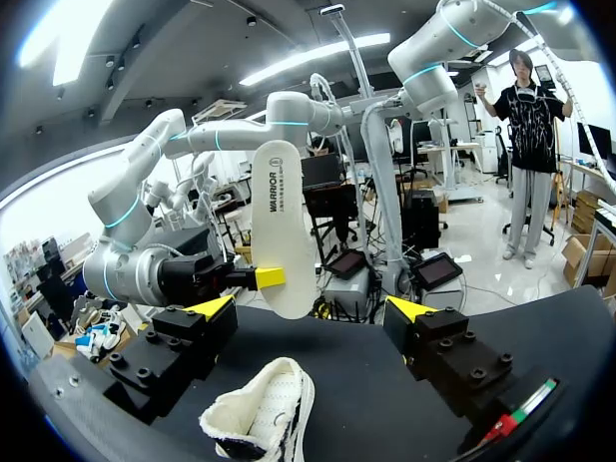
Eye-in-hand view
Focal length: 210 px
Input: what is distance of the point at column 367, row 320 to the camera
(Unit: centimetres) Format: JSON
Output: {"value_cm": 111.4}
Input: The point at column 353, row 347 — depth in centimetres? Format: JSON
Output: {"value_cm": 31.0}
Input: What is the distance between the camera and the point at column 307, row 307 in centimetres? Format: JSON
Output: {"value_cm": 28.5}
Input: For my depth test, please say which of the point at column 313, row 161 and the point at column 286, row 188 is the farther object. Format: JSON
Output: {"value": "point at column 313, row 161"}
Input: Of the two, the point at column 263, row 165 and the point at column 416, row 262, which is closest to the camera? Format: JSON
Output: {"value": "point at column 263, row 165"}
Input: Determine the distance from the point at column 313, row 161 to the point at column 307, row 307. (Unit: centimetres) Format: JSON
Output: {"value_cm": 139.6}
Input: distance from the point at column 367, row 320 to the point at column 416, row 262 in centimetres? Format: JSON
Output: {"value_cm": 44.0}
